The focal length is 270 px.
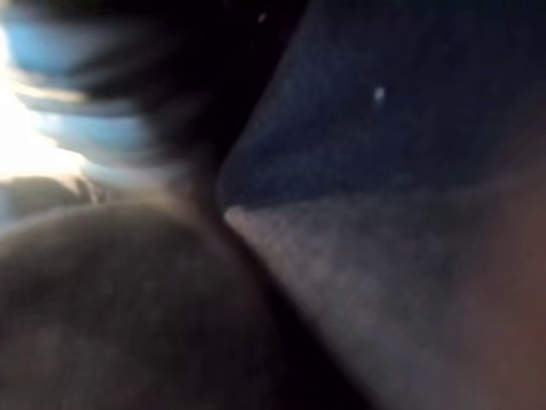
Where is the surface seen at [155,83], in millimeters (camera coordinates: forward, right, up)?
(60, -23, 29)

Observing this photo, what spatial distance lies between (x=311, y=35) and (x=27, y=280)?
7.4 centimetres

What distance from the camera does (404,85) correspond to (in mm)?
45

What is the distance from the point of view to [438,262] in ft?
0.12

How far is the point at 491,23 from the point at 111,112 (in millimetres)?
72

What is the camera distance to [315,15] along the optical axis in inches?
2.40

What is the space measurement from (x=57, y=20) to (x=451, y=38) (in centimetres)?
6.1

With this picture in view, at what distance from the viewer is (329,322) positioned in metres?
0.04

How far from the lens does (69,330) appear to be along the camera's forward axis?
0.04 meters

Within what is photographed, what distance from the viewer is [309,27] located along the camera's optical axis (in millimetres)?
62

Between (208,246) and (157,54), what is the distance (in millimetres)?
37

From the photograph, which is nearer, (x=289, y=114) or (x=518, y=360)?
(x=518, y=360)

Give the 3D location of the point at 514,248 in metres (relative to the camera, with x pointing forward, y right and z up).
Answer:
(0.034, 0.032, -0.004)

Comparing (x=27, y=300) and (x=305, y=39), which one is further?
(x=305, y=39)

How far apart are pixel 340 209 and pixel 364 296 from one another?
1.4cm

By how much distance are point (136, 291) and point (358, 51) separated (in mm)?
60

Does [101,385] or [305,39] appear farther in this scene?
[305,39]

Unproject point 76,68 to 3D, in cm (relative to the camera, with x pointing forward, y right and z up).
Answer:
(4.8, -3.2, 2.6)

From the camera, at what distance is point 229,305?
47mm

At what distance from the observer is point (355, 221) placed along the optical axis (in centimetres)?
4.4

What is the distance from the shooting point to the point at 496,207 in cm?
3.7
